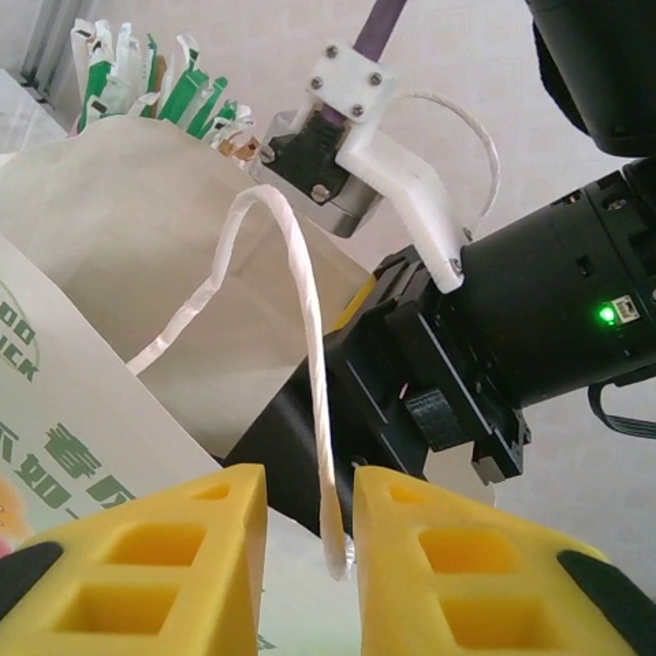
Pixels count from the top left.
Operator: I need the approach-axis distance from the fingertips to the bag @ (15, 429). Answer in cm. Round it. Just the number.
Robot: 7
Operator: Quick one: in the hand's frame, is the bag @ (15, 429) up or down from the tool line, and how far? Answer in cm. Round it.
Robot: down 5
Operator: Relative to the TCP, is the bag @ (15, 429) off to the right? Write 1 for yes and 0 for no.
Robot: 0
